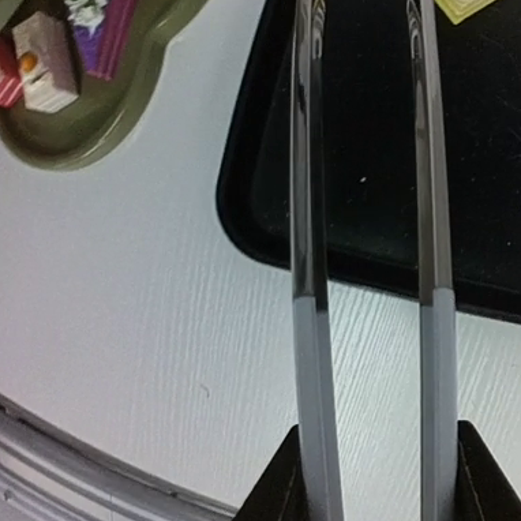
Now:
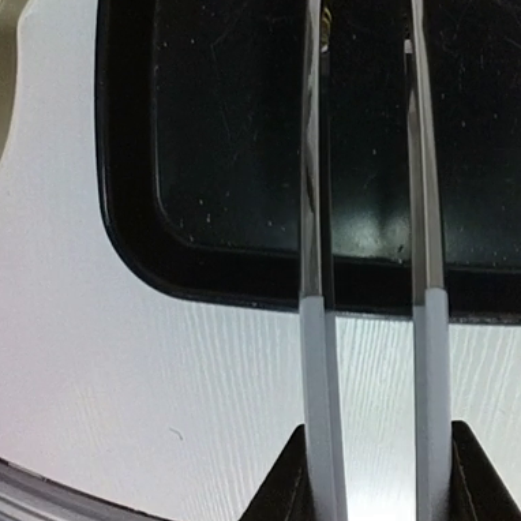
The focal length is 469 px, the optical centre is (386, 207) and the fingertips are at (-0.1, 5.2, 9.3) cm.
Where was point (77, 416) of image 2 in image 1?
[120, 366]
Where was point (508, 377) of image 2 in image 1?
[481, 372]
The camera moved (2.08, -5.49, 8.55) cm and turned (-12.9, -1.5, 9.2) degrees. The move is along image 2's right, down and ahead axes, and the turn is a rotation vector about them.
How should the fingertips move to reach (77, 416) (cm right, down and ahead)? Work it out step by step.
In image 1: (120, 366)
Lens distortion: too large to triangulate
Depth ≈ 23.2 cm
Right of the camera ≈ -19.6 cm
Down from the camera ≈ 13.3 cm
Offset = (right, down, depth) - fingertips = (-19.6, 13.3, 23.2) - (-0.1, 5.2, 9.3) = (-19.5, 8.1, 13.9) cm
Would the fingertips close on that exact spot? no
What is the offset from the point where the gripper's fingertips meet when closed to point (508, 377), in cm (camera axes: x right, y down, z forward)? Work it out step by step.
In image 1: (481, 372)
Lens distortion: noticeable, but triangulation still works here
Corrected for the turn = (481, 372) rotated by (12.9, 1.5, -9.2) degrees = (505, 244)
Disparity in y = 244 - 377 = -133 px
Pixels from centre = 244 - 207 = 37 px
Depth = (focal length × move down - pixels from centre × move ahead) / disparity = (469 × (-5.49) - 37 × 8.55) / (-133) = (-2574.81 - 316.35) / (-133) = -2891.16 / (-133) = 21.7 cm
Right of the camera ≈ 6.0 cm
Down from the camera ≈ 8.4 cm
Offset = (right, down, depth) - fingertips = (6.0, 8.4, 21.7) - (-0.1, 5.2, 9.3) = (6.1, 3.2, 12.4) cm
Would the fingertips close on that exact spot? no
